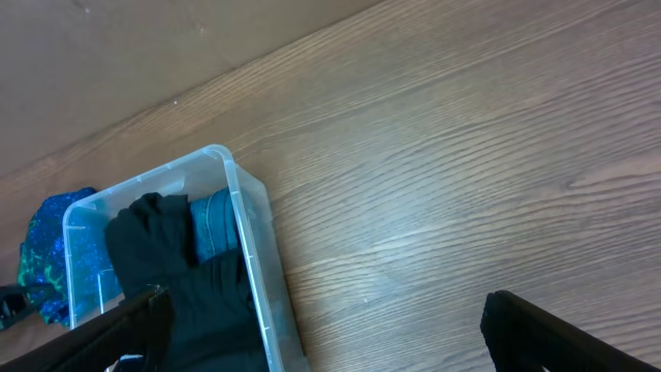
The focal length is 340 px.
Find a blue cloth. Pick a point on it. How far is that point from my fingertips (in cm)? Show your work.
Where the fingertips would meet: pixel (326, 307), depth ~ 9.5 cm
Blue cloth: pixel (212, 210), depth ~ 47.1 cm
Ahead = object depth - fingertip depth = 47.1 - 9.5 = 37.6 cm
Right of the fingertips ~ -16.2 cm
Down from the fingertips ~ 0.1 cm
Distance = sqrt(ahead**2 + right**2 + down**2) = sqrt(37.6**2 + (-16.2)**2 + 0.1**2) = 40.9 cm
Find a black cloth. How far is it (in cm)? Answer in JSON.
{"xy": [217, 339], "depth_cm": 40.8}
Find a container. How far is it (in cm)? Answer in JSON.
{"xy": [202, 172], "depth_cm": 46.5}
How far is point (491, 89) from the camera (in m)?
0.48
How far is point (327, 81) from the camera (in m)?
0.56
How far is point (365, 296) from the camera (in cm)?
47.3
